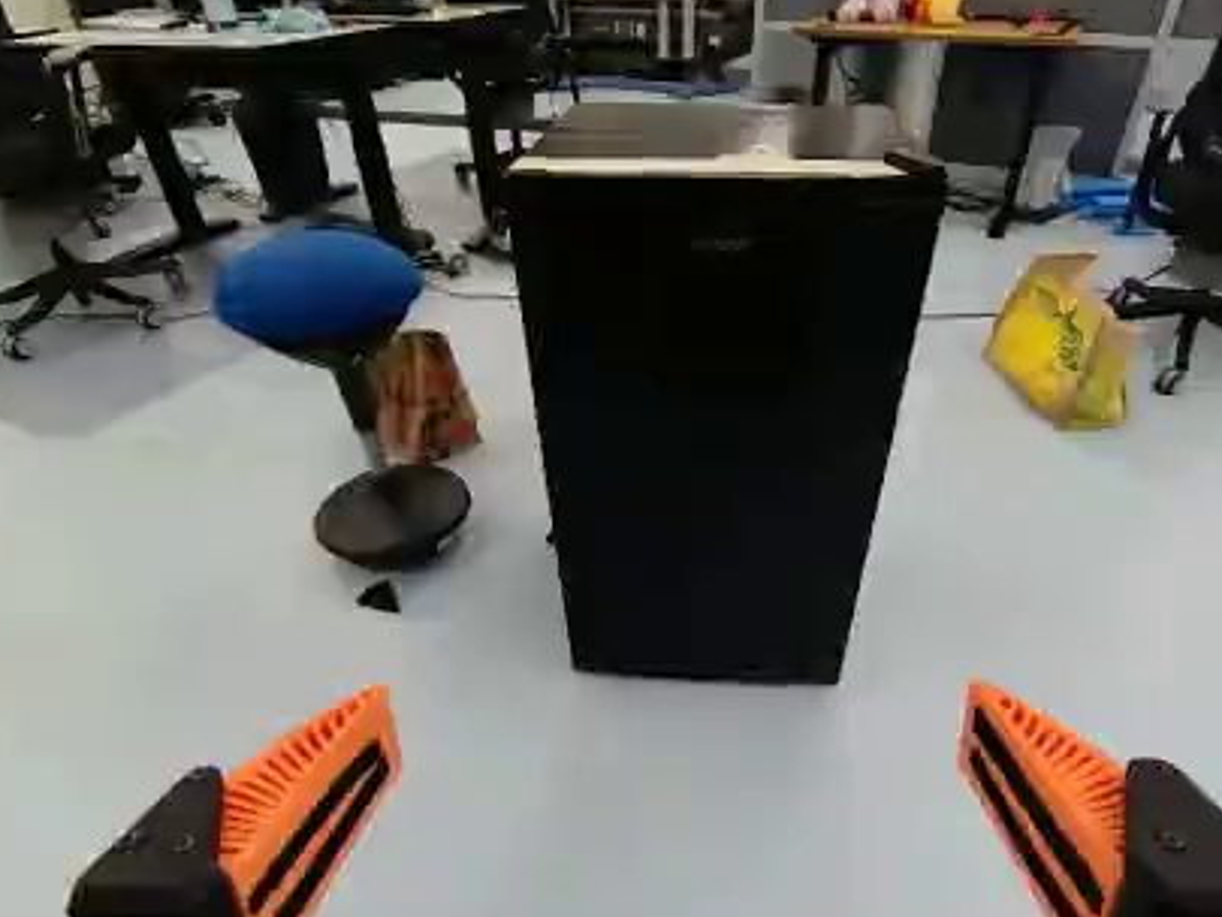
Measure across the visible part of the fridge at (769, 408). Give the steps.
Actual span ~ 44.2 cm
Edges: (535, 396), (897, 416)
Span in the image = sqrt((897 - 535)**2 + (416 - 396)**2) = 363 px
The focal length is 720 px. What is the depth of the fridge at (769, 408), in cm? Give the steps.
Distance from the camera = focal length * actual span / span in the image = 720 * 44.2 / 363 = 87.7 cm
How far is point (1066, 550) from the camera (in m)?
1.453
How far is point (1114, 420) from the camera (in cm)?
177.7
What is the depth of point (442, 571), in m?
1.432
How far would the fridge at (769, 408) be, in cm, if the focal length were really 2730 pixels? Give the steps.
Distance from the camera = focal length * actual span / span in the image = 2730 * 44.2 / 363 = 332.4 cm
